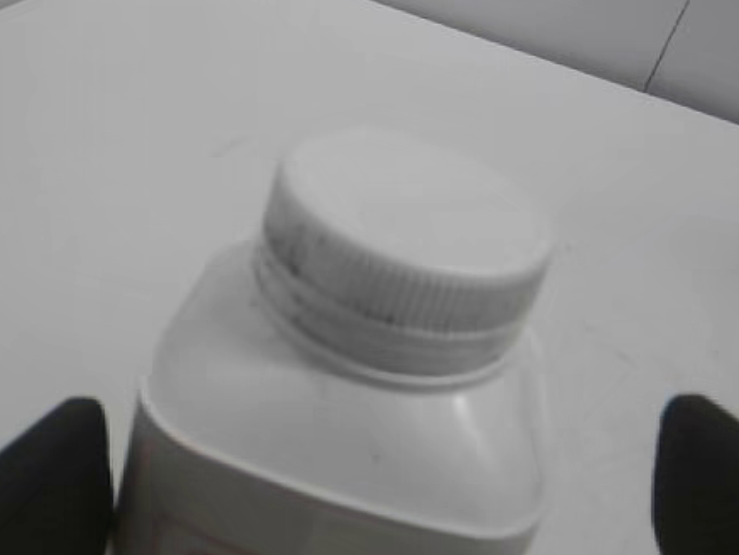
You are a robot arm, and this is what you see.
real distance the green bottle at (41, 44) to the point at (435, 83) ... not in frame
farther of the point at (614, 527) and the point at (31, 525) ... the point at (614, 527)
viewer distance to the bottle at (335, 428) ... 4.0 inches
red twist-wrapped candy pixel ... red twist-wrapped candy not visible
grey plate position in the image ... not found
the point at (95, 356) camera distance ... 9.9 inches
